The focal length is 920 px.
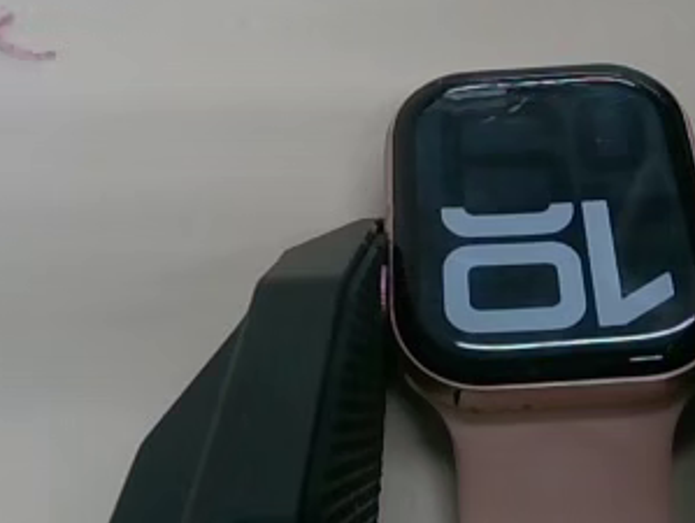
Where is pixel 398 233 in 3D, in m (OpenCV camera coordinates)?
(0.005, -0.003, 0.095)

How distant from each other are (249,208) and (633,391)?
0.051 metres

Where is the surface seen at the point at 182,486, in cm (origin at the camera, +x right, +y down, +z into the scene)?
(-1.1, 1.5, 6.5)

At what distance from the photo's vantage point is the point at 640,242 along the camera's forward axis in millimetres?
89

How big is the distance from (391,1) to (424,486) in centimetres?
6.4

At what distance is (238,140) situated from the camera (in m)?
0.117

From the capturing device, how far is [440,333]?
0.088 metres

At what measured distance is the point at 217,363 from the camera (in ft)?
0.238

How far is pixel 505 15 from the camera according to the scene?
0.395ft

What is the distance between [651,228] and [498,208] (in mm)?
16

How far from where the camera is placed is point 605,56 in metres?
0.117

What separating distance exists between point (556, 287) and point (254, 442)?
36mm

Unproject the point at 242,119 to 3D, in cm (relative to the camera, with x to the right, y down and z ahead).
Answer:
(-1.3, -1.8, 11.8)

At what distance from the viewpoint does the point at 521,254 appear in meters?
0.091

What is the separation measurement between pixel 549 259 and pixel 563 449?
0.060 ft

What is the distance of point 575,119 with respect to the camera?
97 mm

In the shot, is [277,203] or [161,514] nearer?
[161,514]

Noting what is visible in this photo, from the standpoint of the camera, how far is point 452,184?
9.6cm

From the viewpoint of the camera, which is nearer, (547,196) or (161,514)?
(161,514)
